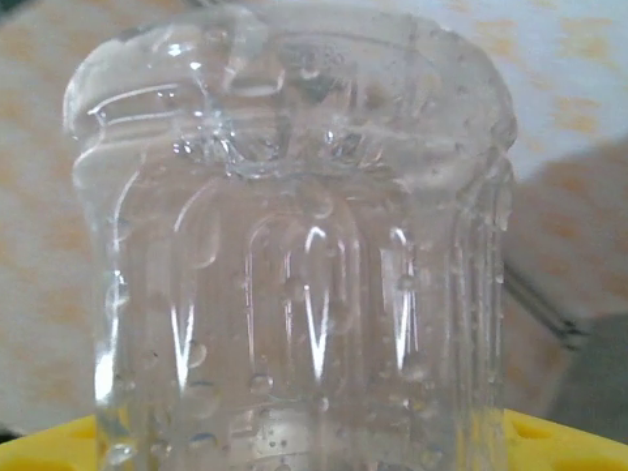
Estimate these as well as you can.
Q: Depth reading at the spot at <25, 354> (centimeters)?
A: 60.7 cm.
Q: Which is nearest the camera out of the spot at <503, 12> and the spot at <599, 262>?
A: The spot at <503, 12>.
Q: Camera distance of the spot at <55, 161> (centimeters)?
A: 67.9 cm.
